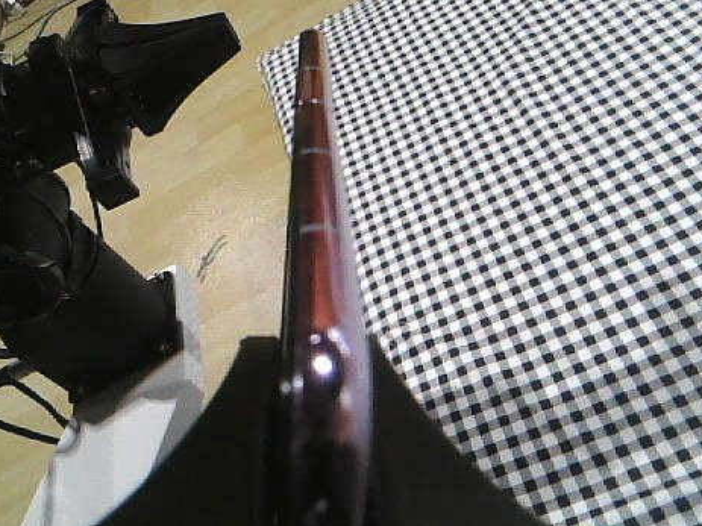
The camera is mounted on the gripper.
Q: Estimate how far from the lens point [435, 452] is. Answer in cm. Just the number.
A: 8.4
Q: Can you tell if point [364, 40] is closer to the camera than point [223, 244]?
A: yes
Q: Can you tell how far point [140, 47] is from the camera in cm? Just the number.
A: 40.4
